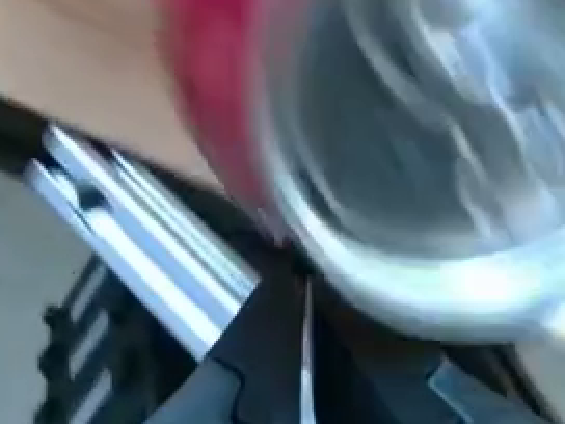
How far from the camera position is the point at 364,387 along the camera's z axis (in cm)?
7.2

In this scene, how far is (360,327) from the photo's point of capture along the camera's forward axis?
0.271ft

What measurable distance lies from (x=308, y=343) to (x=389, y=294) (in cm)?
1.6

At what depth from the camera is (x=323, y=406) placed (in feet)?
0.30

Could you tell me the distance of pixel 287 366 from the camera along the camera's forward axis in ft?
0.24

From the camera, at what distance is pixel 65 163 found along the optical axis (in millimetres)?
185

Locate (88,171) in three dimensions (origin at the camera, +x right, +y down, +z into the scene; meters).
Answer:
(-0.054, -0.011, 0.186)

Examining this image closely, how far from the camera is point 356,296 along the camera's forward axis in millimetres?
82

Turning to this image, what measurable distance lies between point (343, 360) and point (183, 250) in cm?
11.2

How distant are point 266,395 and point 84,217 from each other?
134mm

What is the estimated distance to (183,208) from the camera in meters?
0.19

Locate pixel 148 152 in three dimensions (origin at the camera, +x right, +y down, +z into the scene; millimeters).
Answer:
(-39, -17, 194)

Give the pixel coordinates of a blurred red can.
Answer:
(489, 38)

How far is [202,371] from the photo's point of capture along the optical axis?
0.07 meters
